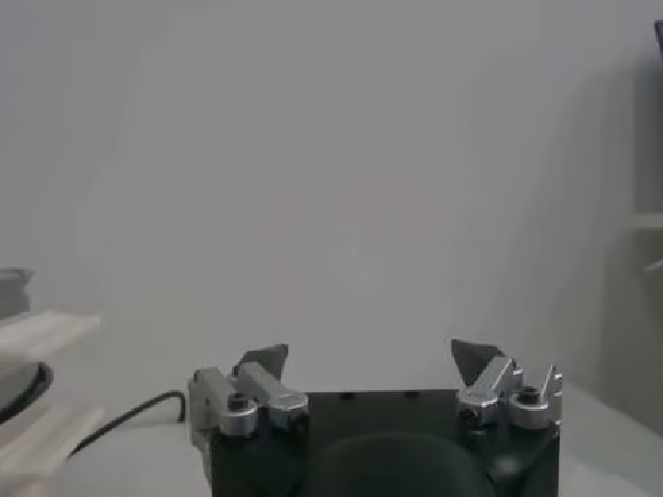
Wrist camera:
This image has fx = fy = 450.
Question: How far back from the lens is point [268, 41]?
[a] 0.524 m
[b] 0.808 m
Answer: a

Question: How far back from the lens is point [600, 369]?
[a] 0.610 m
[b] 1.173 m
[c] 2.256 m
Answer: a

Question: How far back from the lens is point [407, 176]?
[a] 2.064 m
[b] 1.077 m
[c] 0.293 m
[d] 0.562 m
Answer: d

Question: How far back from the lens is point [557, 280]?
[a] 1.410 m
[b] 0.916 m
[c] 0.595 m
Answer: c

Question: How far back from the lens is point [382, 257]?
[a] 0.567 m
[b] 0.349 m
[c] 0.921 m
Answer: a

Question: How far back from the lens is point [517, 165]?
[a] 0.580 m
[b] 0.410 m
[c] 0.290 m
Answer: a

